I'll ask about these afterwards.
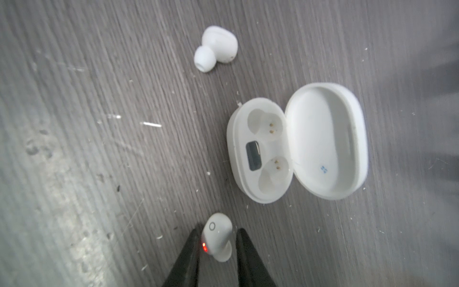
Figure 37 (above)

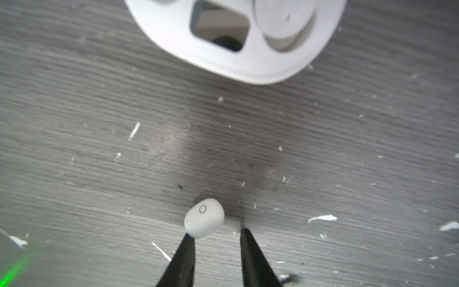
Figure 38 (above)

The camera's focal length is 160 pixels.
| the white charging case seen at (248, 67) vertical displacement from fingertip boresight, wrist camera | Up 85 mm. |
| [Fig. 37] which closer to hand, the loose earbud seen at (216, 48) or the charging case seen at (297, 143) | The charging case. |
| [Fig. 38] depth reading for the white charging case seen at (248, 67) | 48 mm. |
